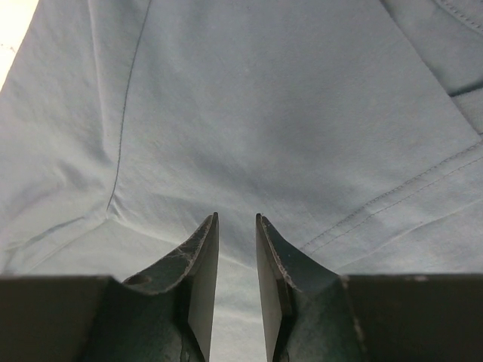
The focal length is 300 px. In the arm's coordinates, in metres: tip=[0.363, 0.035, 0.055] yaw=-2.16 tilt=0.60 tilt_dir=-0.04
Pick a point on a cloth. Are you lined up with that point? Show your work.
Cloth: at (155, 115)
Going straight down, the gripper lands at: (260, 190)
Error right in the picture ≈ -0.072 m
Error up in the picture ≈ 0.045 m
Picture right, in the arm's axes = (cos(yaw), sin(yaw)) = (cos(-2.16), sin(-2.16)) = (-0.556, -0.831)
Picture up, in the arm's axes = (-sin(yaw), cos(yaw)) = (0.831, -0.556)
Move = error right * picture right + error up * picture up = -0.072 * (-0.556, -0.831) + 0.045 * (0.831, -0.556) = (0.077, 0.035) m
Goal = tip + move = (0.363, 0.035) + (0.077, 0.035) = (0.440, 0.070) m
Length of the move = sqrt(0.077^2 + 0.035^2) = 0.085 m
Lined up (within 0.02 m)? 0.085 >= 0.02, so no
